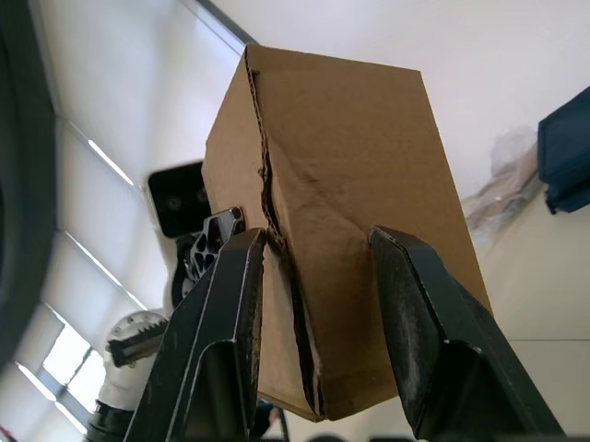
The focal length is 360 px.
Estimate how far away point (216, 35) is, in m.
1.118
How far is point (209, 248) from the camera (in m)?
0.164
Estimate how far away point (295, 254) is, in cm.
9.6
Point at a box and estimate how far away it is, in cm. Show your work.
Pixel: (324, 146)
Opposite edges: (297, 53), (387, 398)
Apparent span = √((387 − 297)² + (398 − 53)²) = 357 px
Real span ≈ 10.4 cm
Depth = focal length × real span / apparent span = 360 × 10.4 / 357 = 10.5 cm
